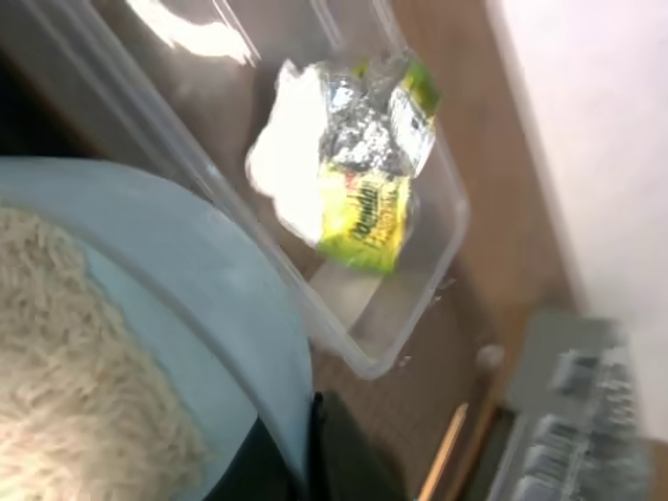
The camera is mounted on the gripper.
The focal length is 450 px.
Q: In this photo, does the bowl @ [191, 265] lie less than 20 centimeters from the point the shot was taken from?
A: Yes
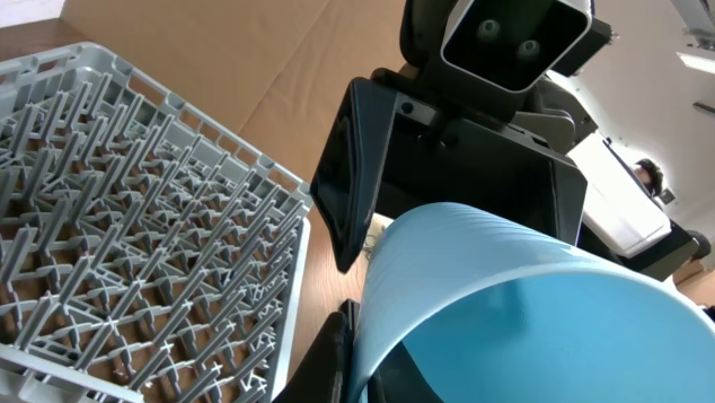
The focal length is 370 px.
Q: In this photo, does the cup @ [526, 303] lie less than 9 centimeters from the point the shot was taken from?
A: No
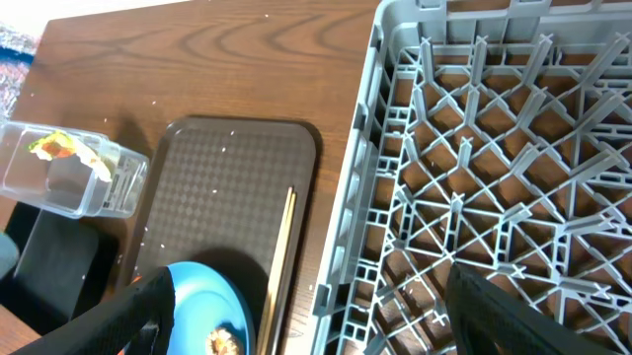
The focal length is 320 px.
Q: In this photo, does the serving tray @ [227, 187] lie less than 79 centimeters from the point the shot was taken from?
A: Yes
